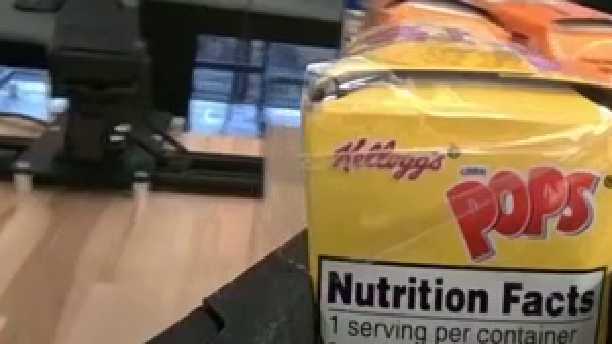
Looking at the spot at pixel (333, 37) and the spot at pixel (606, 133), the camera sits closer to the spot at pixel (606, 133).
The spot at pixel (307, 277) is at a depth of 85 mm.
Along the camera's viewing axis, the spot at pixel (396, 306) is 82 mm out.
